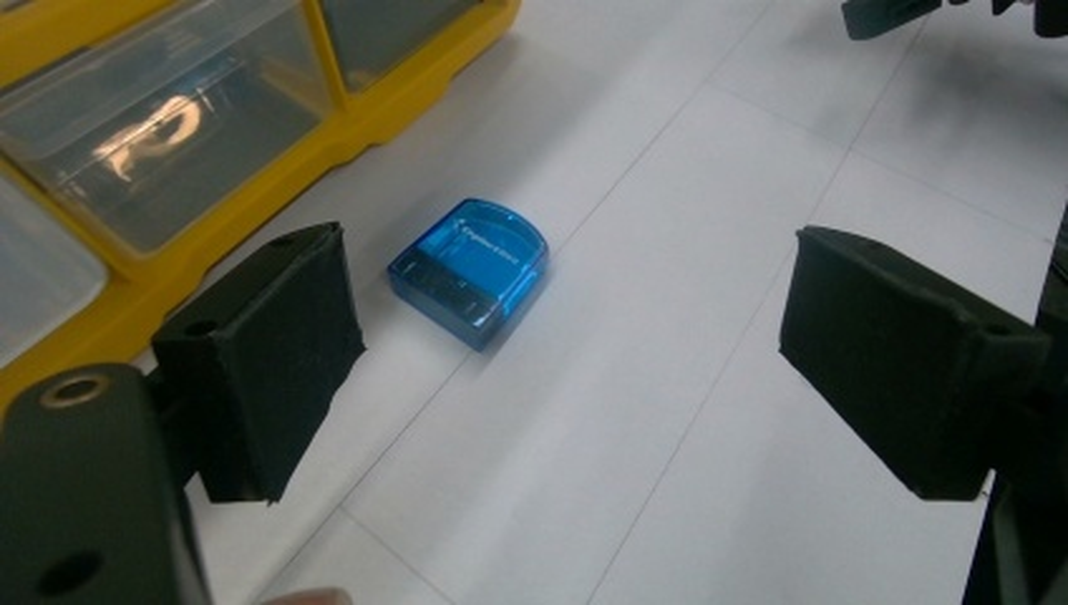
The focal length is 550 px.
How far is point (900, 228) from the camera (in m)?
0.282
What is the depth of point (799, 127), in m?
0.317
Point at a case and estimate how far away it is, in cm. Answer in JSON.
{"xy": [469, 270], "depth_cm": 23.2}
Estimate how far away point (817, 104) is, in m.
0.328
